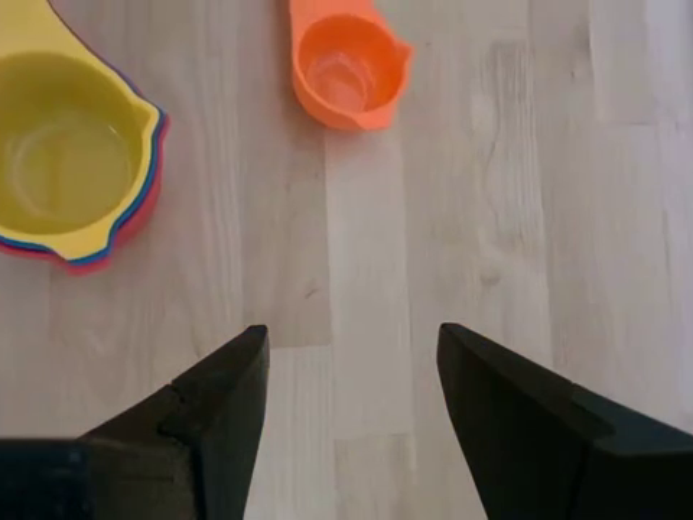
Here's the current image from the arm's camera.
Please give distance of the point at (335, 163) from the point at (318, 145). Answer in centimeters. approximately 1.4 cm
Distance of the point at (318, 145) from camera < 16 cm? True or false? false
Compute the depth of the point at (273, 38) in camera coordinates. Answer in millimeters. approximately 260 mm
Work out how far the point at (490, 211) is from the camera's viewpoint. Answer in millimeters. approximately 294 mm
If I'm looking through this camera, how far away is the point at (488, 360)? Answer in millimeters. approximately 87 mm
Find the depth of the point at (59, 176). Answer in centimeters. approximately 21.2 cm
